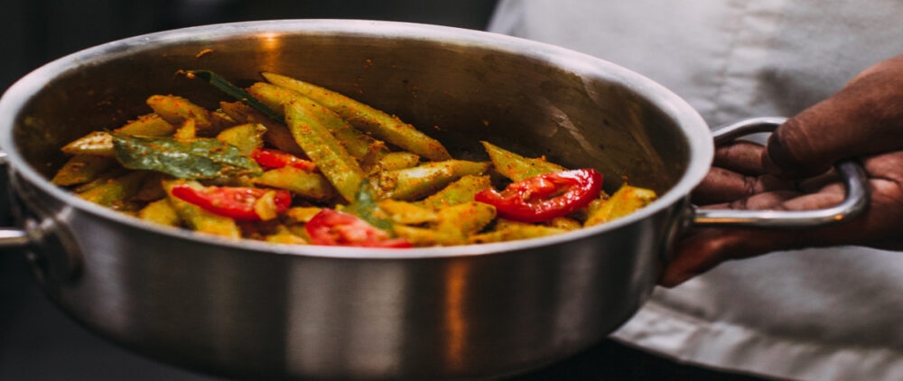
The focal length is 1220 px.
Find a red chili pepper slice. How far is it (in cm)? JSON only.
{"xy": [544, 195], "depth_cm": 45.2}
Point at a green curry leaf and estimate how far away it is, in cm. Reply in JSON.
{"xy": [183, 157], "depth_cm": 43.5}
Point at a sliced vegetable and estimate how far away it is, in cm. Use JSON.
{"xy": [367, 117], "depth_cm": 49.4}
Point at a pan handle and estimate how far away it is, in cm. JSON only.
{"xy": [786, 217], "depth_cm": 38.4}
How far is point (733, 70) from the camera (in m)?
0.552
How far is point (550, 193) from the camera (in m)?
0.453
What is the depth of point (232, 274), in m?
0.332
